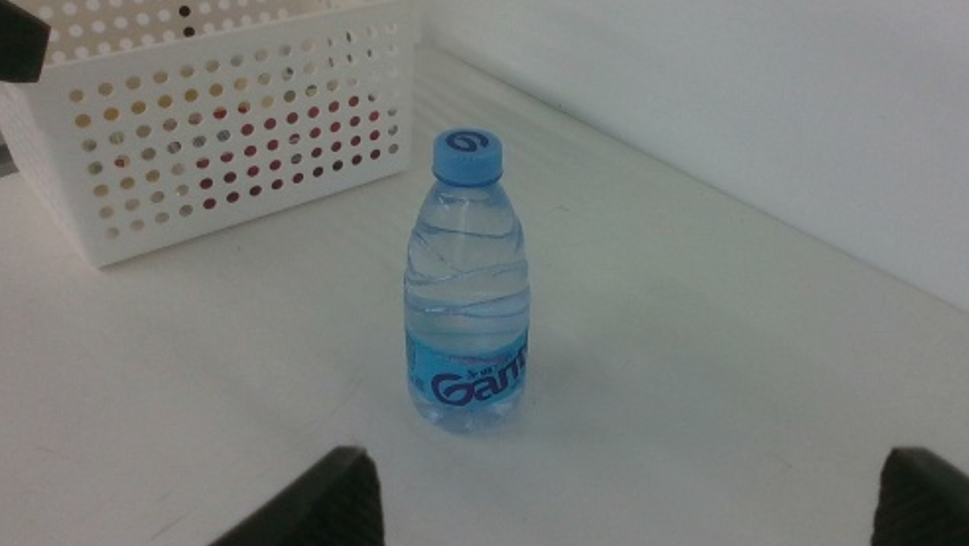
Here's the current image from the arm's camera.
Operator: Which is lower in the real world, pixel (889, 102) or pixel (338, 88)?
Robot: pixel (338, 88)
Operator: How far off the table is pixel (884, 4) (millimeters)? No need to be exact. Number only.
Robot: 182
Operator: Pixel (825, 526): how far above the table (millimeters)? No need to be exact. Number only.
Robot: 0
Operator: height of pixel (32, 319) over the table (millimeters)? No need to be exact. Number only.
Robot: 0
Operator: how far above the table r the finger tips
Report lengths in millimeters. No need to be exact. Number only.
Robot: 274
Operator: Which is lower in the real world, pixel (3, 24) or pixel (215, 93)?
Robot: pixel (215, 93)
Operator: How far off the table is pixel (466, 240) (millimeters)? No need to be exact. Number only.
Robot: 128
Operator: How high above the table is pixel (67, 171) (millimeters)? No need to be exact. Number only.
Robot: 87
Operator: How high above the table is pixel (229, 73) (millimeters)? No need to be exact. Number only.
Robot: 123
